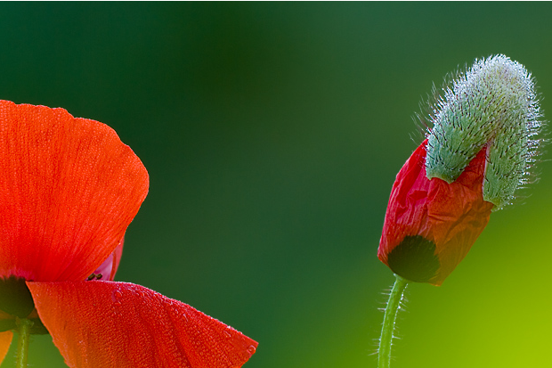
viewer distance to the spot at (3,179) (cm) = 15.5
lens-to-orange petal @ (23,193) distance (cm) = 15.5
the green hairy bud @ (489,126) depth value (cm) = 14.3
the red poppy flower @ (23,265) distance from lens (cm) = 15.8
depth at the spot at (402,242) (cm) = 15.9
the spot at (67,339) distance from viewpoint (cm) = 14.6
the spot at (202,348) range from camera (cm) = 15.3
